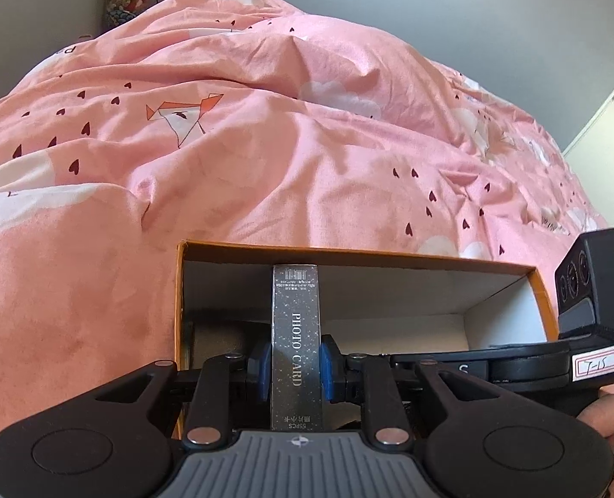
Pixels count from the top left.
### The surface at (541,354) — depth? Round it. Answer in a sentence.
The surface at (541,354) has a depth from the camera of 0.09 metres.

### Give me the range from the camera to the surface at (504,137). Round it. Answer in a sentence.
The range from the camera to the surface at (504,137) is 0.75 metres.

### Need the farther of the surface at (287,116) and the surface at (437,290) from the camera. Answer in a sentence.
Of the surface at (287,116) and the surface at (437,290), the one with the larger depth is the surface at (287,116).

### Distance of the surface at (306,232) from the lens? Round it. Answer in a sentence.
From the lens, the surface at (306,232) is about 0.29 metres away.

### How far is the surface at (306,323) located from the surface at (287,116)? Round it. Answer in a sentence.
The estimated distance from the surface at (287,116) to the surface at (306,323) is 0.31 metres.

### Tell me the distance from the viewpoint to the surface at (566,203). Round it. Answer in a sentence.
The camera sees the surface at (566,203) at a depth of 0.70 metres.

